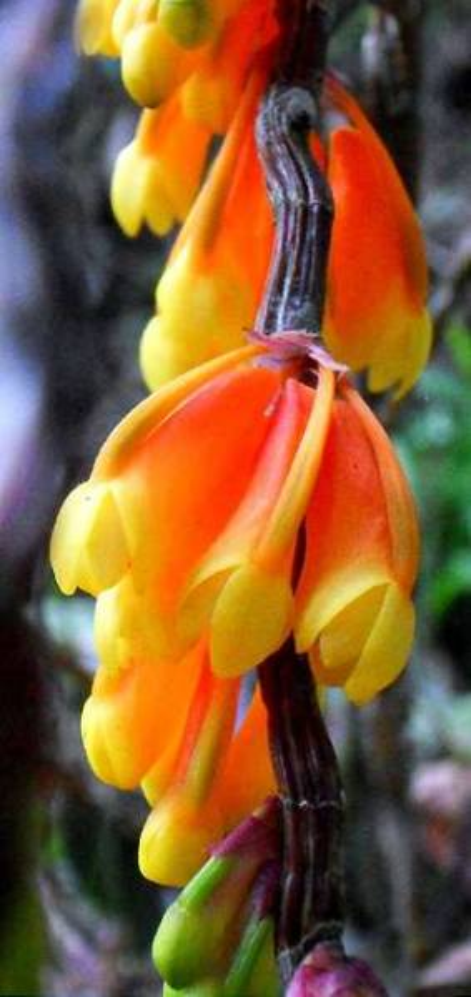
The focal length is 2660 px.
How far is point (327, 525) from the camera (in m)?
0.21
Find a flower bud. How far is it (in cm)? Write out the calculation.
Position in the image: (227, 917)
Opposite edges: (198, 996), (268, 799)
Size in the image = sqrt((268 - 198)^2 + (996 - 799)^2) = 209 px
Physical size: about 1.6 cm
Distance from the camera = focal length * physical size / size in the image = 2660 * 1.6 / 209 = 20.4 cm
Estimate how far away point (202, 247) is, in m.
0.26
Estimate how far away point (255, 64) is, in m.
0.25
